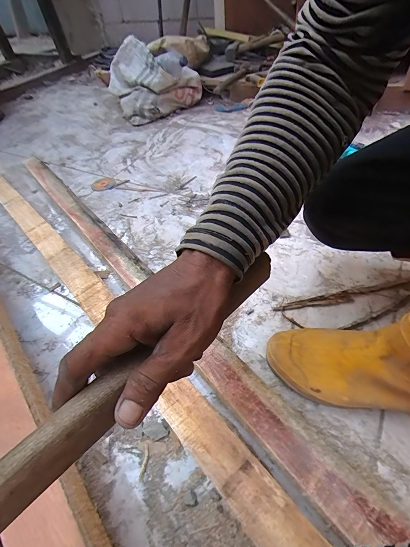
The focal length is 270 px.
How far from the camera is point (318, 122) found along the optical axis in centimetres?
24.2

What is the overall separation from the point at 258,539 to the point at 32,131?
1360mm

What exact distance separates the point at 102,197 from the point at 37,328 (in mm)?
418

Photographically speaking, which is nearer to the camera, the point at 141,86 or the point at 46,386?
the point at 46,386

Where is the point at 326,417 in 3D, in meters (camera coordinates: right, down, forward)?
(0.163, 0.192, 0.361)

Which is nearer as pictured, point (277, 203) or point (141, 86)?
point (277, 203)

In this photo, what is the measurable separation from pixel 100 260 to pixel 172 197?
273mm

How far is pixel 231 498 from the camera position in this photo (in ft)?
0.931

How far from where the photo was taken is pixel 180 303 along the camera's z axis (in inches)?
7.23

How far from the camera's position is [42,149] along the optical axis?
96.4 cm

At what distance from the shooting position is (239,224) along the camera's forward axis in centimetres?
20.8

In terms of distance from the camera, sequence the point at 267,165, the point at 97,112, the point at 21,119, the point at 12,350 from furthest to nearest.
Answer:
the point at 97,112 → the point at 21,119 → the point at 12,350 → the point at 267,165

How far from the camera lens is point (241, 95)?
1.218 m

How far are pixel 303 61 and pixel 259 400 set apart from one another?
1.191ft

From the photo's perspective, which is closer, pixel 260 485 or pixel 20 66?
pixel 260 485

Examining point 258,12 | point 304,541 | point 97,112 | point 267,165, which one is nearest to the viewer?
point 267,165

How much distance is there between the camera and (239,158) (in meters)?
0.237

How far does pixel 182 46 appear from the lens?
1171 mm

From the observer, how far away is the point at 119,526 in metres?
0.305

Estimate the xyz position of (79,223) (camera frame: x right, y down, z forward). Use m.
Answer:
(-0.290, -0.114, 0.623)

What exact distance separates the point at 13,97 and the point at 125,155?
71.1 centimetres

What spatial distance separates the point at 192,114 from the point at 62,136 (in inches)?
21.29

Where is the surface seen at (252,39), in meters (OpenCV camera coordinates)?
(0.225, -1.111, 1.284)
